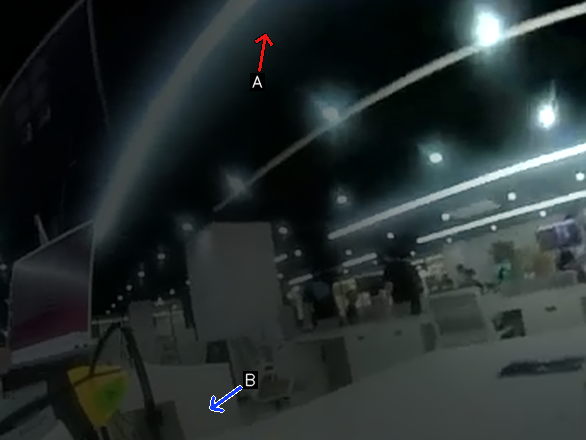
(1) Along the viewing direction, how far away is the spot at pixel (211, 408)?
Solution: about 1.79 meters
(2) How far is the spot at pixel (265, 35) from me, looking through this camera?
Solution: about 2.42 meters
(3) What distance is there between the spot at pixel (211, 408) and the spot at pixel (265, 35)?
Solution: about 2.46 meters
